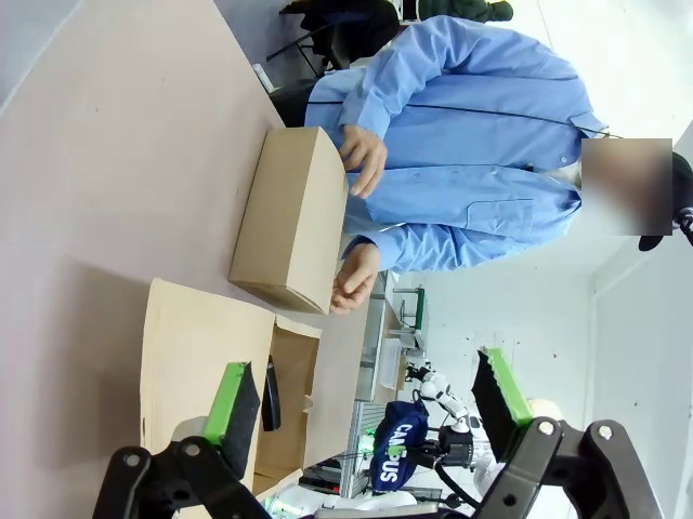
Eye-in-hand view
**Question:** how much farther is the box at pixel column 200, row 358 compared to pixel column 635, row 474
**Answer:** 25.6 cm

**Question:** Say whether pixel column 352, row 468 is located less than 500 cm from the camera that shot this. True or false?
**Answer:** True

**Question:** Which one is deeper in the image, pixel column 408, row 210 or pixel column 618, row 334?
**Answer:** Pixel column 618, row 334

